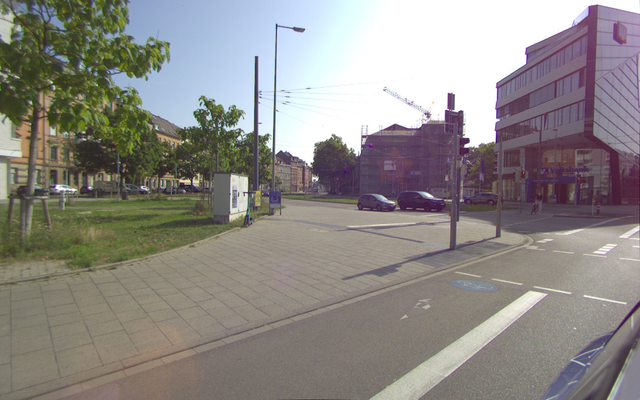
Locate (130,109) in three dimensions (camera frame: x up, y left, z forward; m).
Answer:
(1.70, 3.76, 6.71)

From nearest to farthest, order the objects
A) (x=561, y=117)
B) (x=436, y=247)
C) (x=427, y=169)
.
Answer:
(x=436, y=247) < (x=561, y=117) < (x=427, y=169)

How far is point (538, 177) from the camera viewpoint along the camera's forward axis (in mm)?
48984

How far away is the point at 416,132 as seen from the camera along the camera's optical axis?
7042cm

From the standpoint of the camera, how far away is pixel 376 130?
225ft

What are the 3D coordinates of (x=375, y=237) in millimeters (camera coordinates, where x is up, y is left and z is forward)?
(-1243, -1887, 10425)

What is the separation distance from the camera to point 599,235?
12.6 m

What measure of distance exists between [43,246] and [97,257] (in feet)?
5.74

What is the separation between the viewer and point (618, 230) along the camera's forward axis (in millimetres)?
14410

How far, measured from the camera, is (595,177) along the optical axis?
4874 centimetres

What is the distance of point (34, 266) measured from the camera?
534cm

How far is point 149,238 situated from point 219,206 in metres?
3.96

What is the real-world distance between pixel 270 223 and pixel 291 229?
1840 mm

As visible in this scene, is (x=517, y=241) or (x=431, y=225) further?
(x=431, y=225)

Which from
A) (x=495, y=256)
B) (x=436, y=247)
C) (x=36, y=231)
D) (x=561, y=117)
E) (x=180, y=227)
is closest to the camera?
(x=36, y=231)

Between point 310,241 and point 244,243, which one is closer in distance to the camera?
point 244,243

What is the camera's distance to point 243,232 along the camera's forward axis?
33.3 ft

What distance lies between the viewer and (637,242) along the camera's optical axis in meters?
10.7

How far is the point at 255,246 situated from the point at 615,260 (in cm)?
866

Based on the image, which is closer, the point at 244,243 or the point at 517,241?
the point at 244,243

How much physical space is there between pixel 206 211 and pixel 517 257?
1291 cm

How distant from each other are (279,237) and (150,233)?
365 centimetres

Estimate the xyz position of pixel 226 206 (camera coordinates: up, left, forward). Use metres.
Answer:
(-0.36, 3.32, 12.30)
